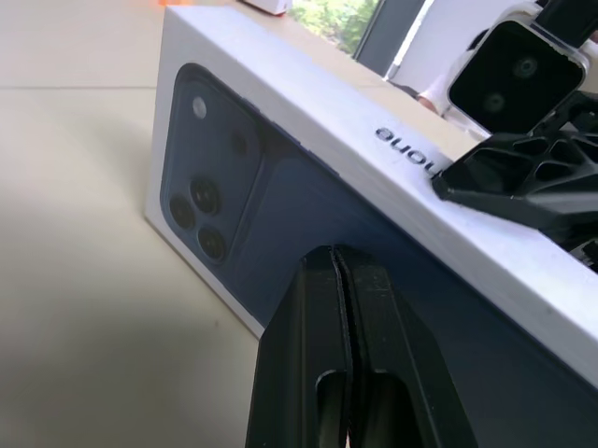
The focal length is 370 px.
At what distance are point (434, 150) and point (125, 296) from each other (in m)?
0.118

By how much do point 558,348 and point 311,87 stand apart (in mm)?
88

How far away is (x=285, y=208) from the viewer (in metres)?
0.108

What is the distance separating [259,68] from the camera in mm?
101

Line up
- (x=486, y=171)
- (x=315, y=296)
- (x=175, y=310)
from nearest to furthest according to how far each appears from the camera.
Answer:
1. (x=315, y=296)
2. (x=486, y=171)
3. (x=175, y=310)

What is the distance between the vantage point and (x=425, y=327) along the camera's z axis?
6.8 centimetres

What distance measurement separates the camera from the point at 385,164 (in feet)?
0.302

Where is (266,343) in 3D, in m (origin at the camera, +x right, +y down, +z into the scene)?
(-0.006, 0.021, 0.067)

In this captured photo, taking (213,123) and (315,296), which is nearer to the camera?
(315,296)

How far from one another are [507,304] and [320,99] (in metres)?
0.069

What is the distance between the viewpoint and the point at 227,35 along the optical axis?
108 millimetres

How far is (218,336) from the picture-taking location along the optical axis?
0.139m

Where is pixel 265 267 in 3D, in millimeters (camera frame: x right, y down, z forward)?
(-11, 14, 123)

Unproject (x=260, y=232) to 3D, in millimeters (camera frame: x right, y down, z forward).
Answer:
(-12, 2, 119)

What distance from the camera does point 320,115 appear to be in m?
0.095

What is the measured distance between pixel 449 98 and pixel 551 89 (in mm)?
43

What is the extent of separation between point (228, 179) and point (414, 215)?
0.061m

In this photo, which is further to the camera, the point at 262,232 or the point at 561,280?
the point at 262,232

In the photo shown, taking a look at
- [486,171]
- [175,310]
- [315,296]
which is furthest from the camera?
[175,310]

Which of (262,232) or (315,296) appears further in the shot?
(262,232)

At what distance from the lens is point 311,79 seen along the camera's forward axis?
10.8 cm

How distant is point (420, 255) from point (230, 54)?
74 mm

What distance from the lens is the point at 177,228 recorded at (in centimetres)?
15.3
